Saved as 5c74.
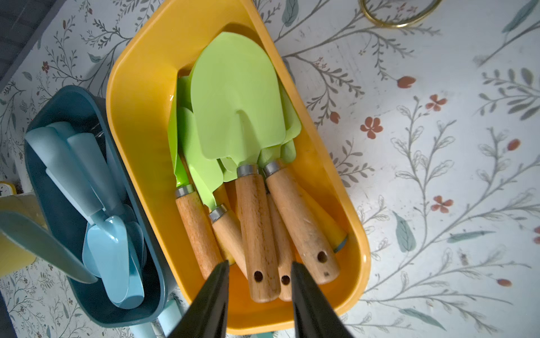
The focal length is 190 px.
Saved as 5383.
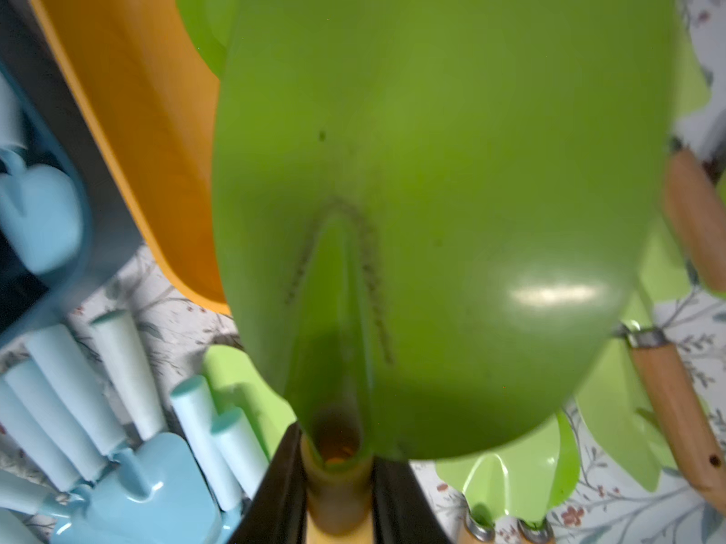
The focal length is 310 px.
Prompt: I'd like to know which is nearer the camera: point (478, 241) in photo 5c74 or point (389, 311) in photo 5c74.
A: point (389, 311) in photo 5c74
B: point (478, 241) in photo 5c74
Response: B: point (478, 241) in photo 5c74

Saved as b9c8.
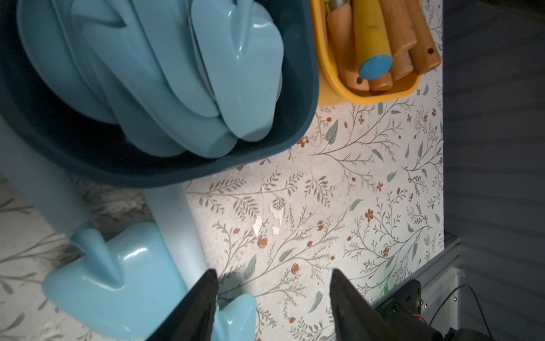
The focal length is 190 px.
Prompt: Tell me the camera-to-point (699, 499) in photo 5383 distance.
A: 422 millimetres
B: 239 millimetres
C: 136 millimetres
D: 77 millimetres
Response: B: 239 millimetres

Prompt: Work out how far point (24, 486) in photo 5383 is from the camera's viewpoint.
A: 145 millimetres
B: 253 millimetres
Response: B: 253 millimetres

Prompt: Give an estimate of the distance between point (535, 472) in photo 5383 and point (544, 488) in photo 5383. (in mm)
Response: 11 millimetres

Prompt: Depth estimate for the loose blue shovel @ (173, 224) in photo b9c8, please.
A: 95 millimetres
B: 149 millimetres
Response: B: 149 millimetres

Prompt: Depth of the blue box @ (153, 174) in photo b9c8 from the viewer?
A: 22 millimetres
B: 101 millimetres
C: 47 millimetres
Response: B: 101 millimetres

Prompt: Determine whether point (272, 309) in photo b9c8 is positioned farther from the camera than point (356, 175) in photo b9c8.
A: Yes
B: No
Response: B: No

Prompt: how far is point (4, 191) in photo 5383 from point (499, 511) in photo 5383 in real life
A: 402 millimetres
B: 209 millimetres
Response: A: 402 millimetres

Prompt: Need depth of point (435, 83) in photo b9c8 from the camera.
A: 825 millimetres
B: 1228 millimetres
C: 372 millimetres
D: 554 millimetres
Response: C: 372 millimetres

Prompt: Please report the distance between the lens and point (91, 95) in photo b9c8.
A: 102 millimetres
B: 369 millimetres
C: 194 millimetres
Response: A: 102 millimetres

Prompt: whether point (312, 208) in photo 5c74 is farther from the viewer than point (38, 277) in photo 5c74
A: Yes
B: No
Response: B: No

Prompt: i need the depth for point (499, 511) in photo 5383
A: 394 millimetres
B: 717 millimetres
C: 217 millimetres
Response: C: 217 millimetres

